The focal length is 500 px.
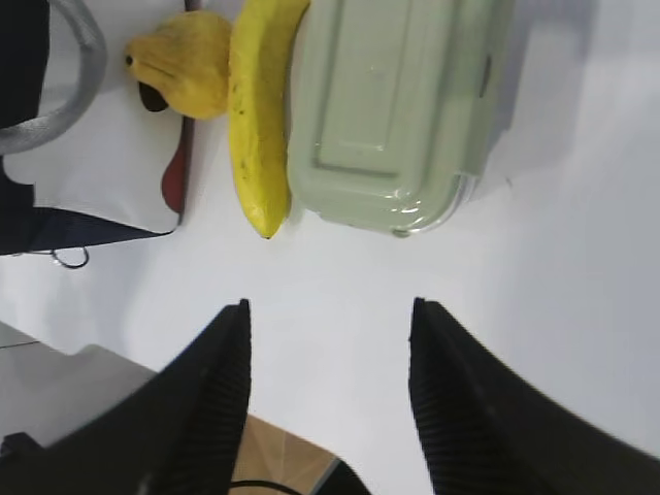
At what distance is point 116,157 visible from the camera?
0.369m

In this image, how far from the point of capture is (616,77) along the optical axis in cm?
22.9

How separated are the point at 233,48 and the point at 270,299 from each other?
0.172m

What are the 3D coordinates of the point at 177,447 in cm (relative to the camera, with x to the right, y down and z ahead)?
(-2.0, 2.9, 6.7)

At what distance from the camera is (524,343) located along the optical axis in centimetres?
25.2

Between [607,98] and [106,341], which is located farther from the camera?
[106,341]

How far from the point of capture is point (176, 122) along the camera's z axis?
1.316ft

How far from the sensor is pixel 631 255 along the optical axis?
22.4 cm

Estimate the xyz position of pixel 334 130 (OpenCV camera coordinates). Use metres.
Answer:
(0.001, -0.049, 0.253)

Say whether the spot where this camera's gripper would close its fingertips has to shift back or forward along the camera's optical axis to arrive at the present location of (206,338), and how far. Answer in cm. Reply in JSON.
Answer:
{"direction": "back", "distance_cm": 2.4}

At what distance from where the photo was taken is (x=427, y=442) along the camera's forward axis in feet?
0.344

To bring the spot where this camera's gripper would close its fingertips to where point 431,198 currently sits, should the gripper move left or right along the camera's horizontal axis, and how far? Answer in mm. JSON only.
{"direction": "right", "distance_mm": 45}

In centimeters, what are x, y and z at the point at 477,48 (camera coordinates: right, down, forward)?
(6.0, -7.5, 21.2)

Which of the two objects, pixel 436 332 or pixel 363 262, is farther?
pixel 363 262

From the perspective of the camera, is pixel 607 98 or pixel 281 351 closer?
pixel 607 98

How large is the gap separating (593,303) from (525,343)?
38 mm

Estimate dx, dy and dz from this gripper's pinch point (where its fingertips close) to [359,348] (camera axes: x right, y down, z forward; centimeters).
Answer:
(1.8, 4.9, 19.3)

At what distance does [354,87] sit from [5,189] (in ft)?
0.801

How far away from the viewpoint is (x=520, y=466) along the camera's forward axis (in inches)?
2.38

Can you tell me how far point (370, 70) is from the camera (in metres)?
0.241

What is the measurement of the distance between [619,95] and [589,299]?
93 millimetres

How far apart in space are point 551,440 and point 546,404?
0.011m

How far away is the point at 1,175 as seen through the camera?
326mm

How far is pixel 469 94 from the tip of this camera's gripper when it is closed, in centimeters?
13.7

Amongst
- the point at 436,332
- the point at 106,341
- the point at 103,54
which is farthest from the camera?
the point at 106,341

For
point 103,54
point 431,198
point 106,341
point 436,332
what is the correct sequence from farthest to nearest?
point 106,341 > point 103,54 > point 431,198 > point 436,332

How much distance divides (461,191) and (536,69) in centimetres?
8.0
